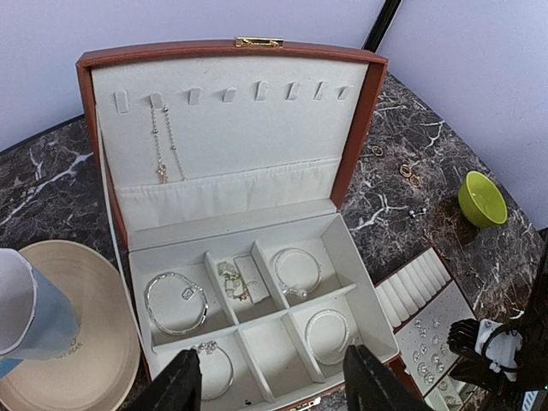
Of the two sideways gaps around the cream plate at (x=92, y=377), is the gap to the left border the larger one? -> no
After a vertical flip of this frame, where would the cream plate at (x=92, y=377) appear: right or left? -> left
